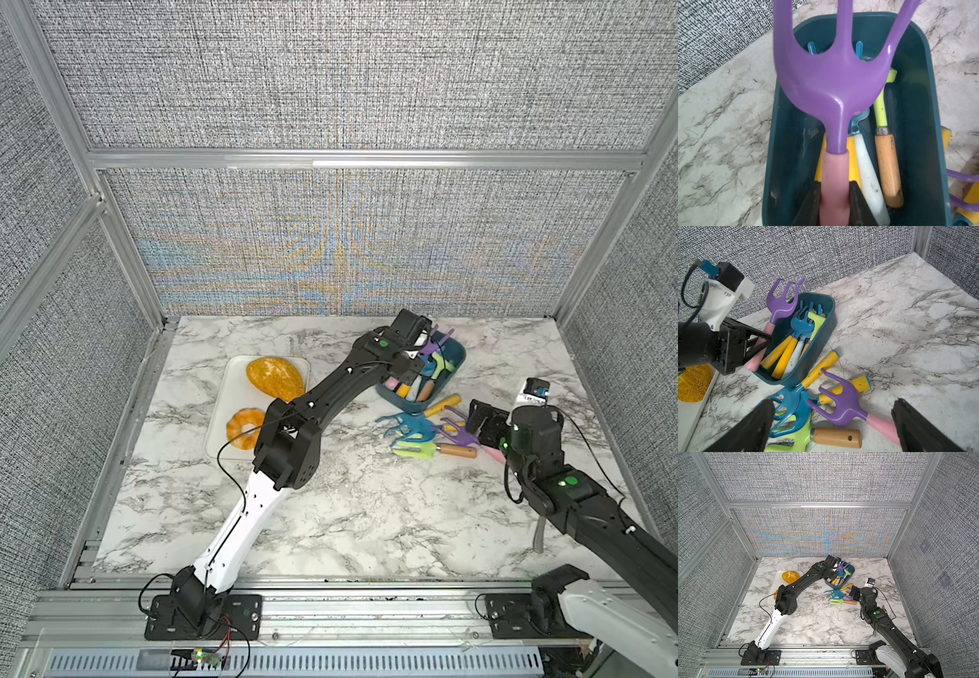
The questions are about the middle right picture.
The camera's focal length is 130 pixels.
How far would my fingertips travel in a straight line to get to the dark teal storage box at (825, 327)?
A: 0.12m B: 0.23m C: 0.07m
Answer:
B: 0.23m
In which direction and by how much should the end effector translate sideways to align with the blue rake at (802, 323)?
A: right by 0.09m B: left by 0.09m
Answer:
B: left by 0.09m
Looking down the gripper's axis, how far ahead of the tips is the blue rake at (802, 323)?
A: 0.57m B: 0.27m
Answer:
B: 0.27m
